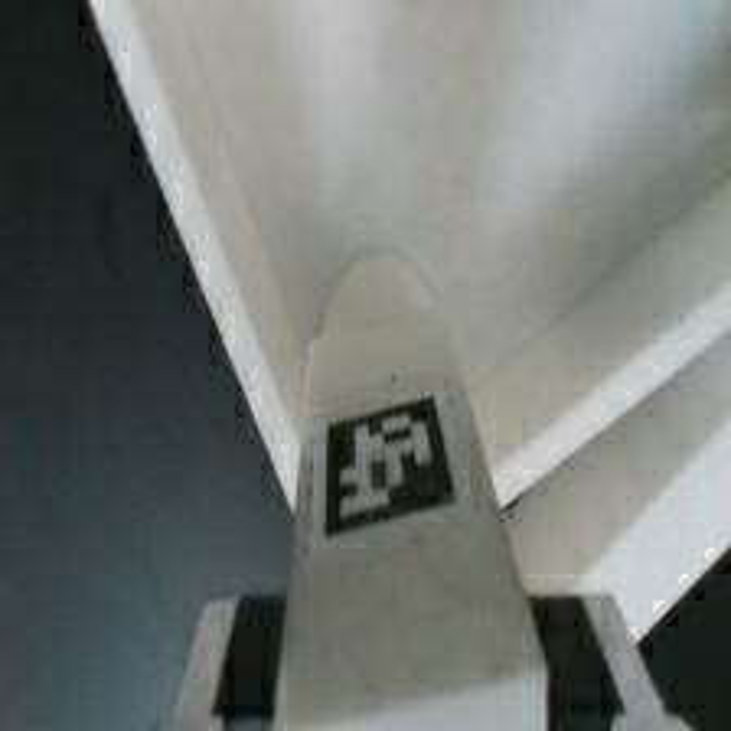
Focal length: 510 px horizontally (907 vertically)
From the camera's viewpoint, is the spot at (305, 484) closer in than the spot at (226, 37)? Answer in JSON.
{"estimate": true}

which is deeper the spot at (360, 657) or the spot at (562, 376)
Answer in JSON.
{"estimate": "spot at (562, 376)"}

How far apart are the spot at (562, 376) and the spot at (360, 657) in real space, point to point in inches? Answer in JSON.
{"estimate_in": 3.4}

